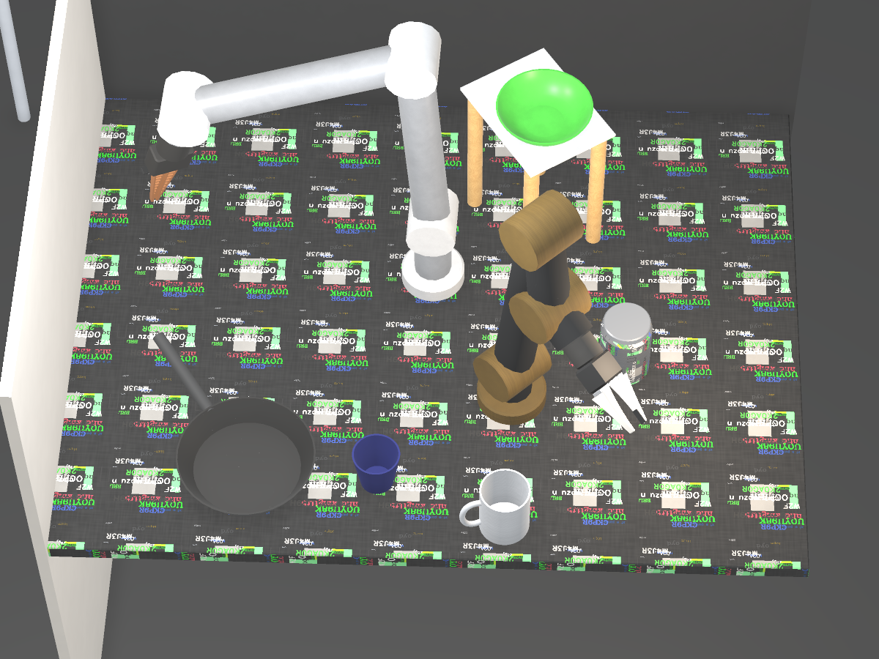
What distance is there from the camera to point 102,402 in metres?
5.098

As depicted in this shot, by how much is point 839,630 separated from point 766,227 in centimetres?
86.5

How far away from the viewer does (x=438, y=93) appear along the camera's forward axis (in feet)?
17.875

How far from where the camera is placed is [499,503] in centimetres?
497.0

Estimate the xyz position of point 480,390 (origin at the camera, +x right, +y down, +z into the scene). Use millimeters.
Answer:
(72, 107, 5066)

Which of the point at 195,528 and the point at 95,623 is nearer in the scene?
the point at 195,528

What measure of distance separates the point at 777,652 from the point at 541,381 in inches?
35.66

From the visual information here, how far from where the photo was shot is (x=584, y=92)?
16.529ft

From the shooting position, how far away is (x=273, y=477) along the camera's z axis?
500.3cm

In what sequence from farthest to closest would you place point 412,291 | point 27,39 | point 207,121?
1. point 27,39
2. point 412,291
3. point 207,121

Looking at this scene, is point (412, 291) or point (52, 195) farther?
point (412, 291)

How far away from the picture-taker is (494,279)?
524.7cm

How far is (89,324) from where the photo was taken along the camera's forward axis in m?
5.193

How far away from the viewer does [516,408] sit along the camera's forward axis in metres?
5.044

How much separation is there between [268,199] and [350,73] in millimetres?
652

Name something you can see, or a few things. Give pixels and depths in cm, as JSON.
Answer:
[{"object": "jar", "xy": [628, 338], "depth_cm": 500.1}, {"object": "cup", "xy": [376, 462], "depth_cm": 500.8}]

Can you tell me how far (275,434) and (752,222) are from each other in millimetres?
973

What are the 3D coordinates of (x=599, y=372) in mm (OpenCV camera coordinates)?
(260, 70, 4725)
